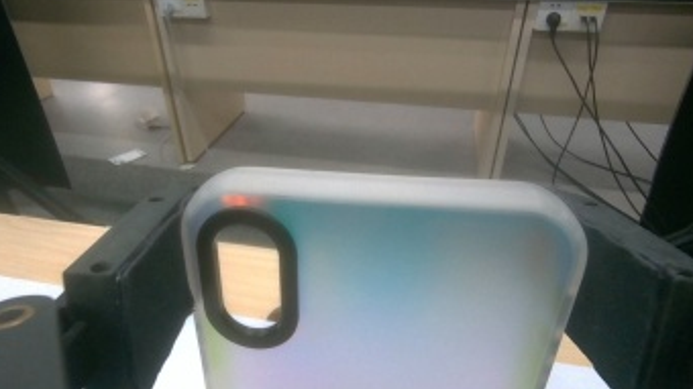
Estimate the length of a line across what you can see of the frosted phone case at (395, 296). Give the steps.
True span ≈ 6.9 cm
Edge pixels: (194, 296), (573, 296)
Span in pixels = 573 - 194 = 379 px
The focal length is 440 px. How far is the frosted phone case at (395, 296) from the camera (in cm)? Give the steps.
Depth = focal length × true span / span in pixels = 440 × 6.9 / 379 = 8.0 cm
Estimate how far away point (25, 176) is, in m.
1.376
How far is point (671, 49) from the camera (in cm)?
123.4
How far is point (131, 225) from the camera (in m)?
0.083
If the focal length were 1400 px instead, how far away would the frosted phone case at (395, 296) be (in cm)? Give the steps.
Depth = focal length × true span / span in pixels = 1400 × 6.9 / 379 = 25.5 cm
